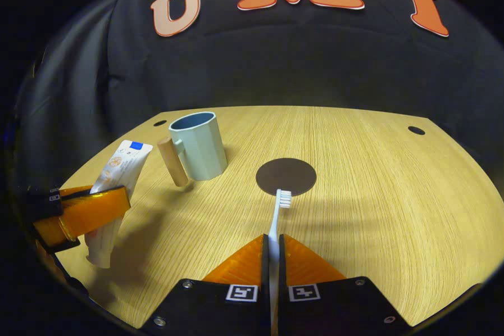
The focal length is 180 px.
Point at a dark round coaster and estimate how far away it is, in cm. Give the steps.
Location: (287, 175)
Edge pixels: (256, 174), (315, 179)
Apparent size = √((315 − 256)² + (179 − 174)²) = 59 px
True size ≈ 9.0 cm
Depth = focal length × true size / apparent size = 180 × 9.0 / 59 = 27.5 cm
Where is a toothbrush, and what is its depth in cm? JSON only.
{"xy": [282, 203], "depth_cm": 18.0}
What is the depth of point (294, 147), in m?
0.337
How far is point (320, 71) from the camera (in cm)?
44.9
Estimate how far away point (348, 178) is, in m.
0.252
